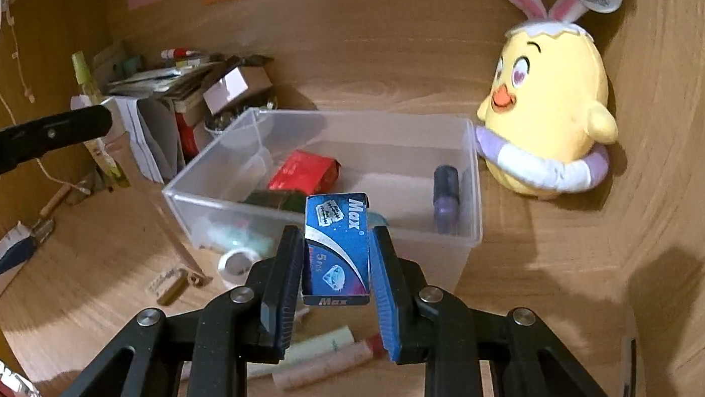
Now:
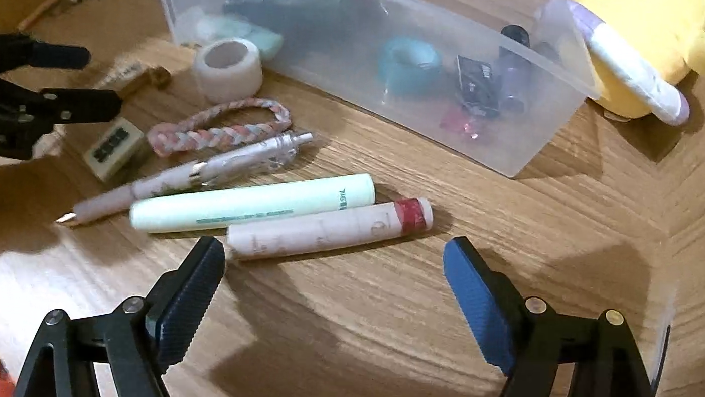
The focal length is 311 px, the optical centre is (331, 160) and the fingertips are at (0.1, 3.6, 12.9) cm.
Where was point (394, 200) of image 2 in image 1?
[365, 338]
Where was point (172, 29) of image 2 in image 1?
[189, 236]
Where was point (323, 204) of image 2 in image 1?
[324, 351]
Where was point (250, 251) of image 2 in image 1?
[288, 385]
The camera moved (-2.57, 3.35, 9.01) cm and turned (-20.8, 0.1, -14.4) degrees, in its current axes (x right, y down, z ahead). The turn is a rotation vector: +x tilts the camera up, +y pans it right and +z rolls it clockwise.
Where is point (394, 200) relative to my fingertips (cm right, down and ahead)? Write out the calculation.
In image 1: (365, 338)
Lens distortion: noticeable, but triangulation still works here
With the camera's turn undone = (365, 338) rotated by (20.8, -0.1, 14.4) degrees = (334, 212)
Parallax in x = 334 - 394 = -60 px
Pixels from centre = 334 - 331 = 3 px
Depth = (focal length * move right - pixels from centre * move ahead) / parallax = (311 * (-2.57) - 3 * 9.01) / (-60) = (-799.27 - 27.03) / (-60) = -826.3 / (-60) = 13.8 cm
Right of the camera = (x - centre x) * depth / focal length = (394 - 331) * 13.8 / 311 = 2.8 cm
Down from the camera = (y - centre y) * depth / focal length = (200 - 160) * 13.8 / 311 = 1.8 cm
Offset = (right, down, depth) - fingertips = (2.8, 1.8, 13.8) - (0.1, 3.6, 12.9) = (2.7, -1.8, 0.9) cm
Between the fingers? maybe
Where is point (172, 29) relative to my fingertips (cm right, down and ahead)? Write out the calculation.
In image 1: (189, 236)
Lens distortion: too large to triangulate
Estimated depth ~ 19.6 cm
Right of the camera ~ -12.0 cm
Down from the camera ~ -9.8 cm
Offset = (right, down, depth) - fingertips = (-12.0, -9.8, 19.6) - (0.1, 3.6, 12.9) = (-12.1, -13.4, 6.7) cm
Between the fingers? no
